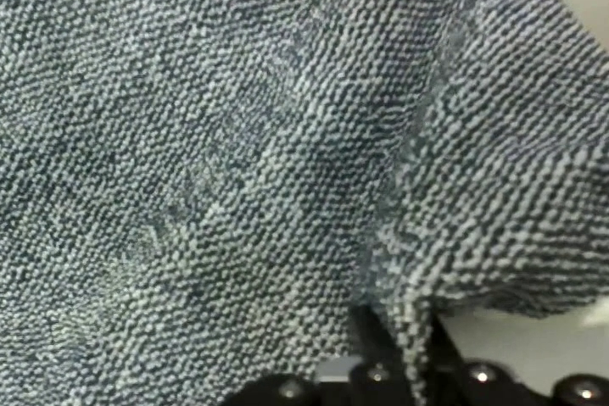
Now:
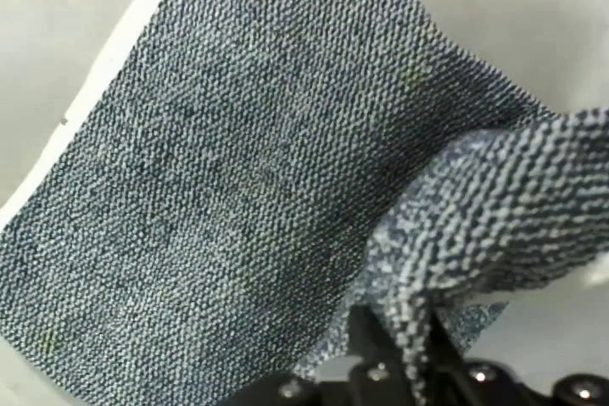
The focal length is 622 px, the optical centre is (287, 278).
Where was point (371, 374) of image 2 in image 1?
on the gripper
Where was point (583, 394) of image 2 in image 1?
on the gripper
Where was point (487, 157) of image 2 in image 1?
moved
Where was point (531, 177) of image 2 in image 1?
moved
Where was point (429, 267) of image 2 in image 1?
moved
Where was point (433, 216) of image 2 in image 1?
moved
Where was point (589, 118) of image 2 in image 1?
moved
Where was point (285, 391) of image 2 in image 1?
on the gripper
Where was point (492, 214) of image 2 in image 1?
moved
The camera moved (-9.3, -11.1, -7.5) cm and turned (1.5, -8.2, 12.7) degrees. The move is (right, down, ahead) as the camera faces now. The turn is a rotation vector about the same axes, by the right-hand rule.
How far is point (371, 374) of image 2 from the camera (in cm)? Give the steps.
Match in image 1: it moves with the camera, so can't triangulate
Depth by eye: about 12.8 cm
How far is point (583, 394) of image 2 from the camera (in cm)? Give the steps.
Match in image 1: it moves with the camera, so can't triangulate
Depth by eye: about 11.8 cm
